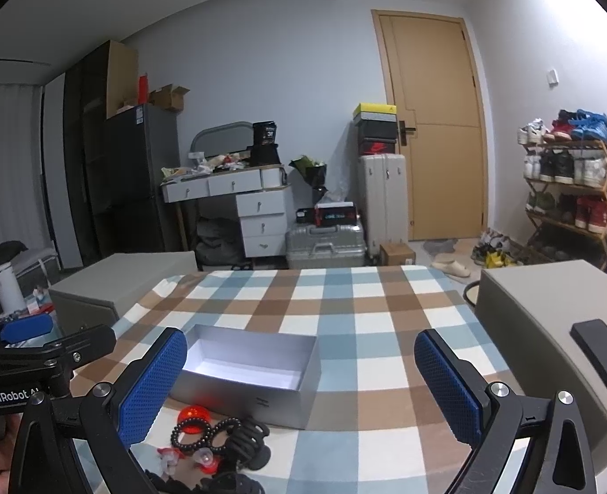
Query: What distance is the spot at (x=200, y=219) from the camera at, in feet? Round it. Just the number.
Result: 7
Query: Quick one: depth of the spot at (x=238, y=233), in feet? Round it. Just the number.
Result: 7
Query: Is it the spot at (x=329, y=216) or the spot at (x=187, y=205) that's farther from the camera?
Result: spot at (x=187, y=205)
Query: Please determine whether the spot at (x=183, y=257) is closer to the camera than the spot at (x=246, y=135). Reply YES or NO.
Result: YES
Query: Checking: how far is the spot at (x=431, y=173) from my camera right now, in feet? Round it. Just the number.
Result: 7
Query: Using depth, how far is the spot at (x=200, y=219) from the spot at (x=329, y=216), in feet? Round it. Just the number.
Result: 4
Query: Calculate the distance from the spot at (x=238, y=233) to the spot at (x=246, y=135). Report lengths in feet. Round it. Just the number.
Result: 3
